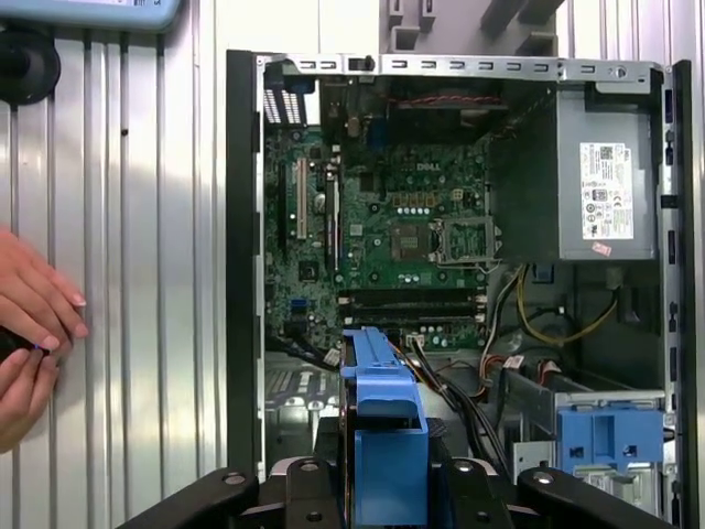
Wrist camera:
Question: camera to the blue bracket @ (611,435) distance pls
(Unit: millimetres) Answer in JSON.
Answer: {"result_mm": 337}

Question: camera to the disk @ (380,419) distance pls
(Unit: millimetres) Answer in JSON.
Answer: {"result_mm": 127}

Question: camera to point (669,277) distance pls
(Unit: millimetres) Answer in JSON.
Answer: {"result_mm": 341}

Question: camera to point (136,292) distance pls
(Unit: millimetres) Answer in JSON.
Answer: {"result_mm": 487}

Question: camera to point (207,460) distance pls
(Unit: millimetres) Answer in JSON.
Answer: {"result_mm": 483}

Question: camera to point (228,446) distance pls
(Unit: millimetres) Answer in JSON.
Answer: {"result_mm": 318}

Question: Point (644,433) or point (196,314): which one is farther away from the camera? Answer in JSON.
Answer: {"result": "point (196,314)"}

